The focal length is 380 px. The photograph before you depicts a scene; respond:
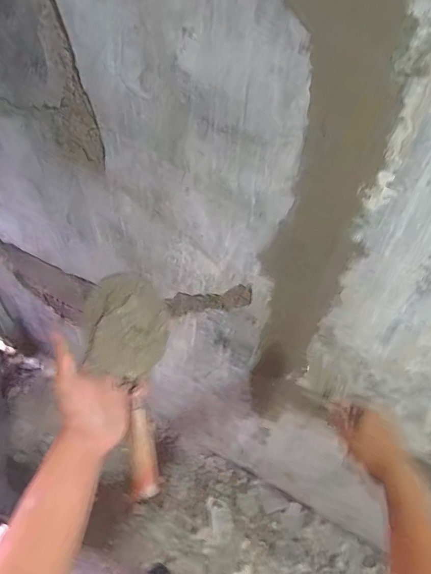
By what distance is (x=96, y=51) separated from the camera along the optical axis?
0.549m

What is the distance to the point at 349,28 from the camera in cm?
39.8

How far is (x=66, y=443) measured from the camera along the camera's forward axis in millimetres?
392

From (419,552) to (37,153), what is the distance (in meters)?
0.900

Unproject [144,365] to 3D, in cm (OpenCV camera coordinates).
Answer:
(-8.5, 9.5, 45.4)

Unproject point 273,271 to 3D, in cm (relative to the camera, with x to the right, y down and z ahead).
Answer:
(10.2, -2.7, 65.8)

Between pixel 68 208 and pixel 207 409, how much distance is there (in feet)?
2.542

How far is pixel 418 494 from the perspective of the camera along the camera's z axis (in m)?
0.422

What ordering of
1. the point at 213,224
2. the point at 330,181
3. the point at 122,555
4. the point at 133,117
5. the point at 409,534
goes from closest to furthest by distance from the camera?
the point at 409,534, the point at 330,181, the point at 133,117, the point at 213,224, the point at 122,555

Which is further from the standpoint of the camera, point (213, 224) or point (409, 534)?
point (213, 224)

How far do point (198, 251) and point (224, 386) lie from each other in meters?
0.494

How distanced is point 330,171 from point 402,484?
0.392 m

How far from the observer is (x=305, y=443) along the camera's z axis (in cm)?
135.4

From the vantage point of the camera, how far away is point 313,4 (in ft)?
1.296

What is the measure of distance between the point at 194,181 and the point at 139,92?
154 millimetres

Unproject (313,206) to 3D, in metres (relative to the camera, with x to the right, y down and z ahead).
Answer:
(0.140, -0.116, 0.541)

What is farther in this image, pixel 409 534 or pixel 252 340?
pixel 252 340

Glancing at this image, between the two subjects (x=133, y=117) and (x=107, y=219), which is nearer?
(x=133, y=117)

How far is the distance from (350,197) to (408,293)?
0.581ft

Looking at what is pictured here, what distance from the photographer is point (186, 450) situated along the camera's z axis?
1438mm

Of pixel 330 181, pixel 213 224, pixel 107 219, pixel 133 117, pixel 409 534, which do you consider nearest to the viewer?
pixel 409 534

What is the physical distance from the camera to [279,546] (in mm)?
1286

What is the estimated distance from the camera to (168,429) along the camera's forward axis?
1.470 m
